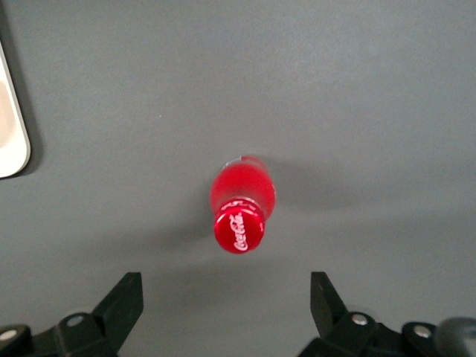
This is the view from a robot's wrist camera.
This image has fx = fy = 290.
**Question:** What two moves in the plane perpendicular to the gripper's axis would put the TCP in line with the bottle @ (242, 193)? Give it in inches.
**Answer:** Right by 0.4in and up by 1.7in

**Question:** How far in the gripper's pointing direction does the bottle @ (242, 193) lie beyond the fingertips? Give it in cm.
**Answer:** 1.8cm

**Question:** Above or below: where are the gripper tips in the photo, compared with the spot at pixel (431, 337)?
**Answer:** Above

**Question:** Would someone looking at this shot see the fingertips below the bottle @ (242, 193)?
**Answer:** Yes

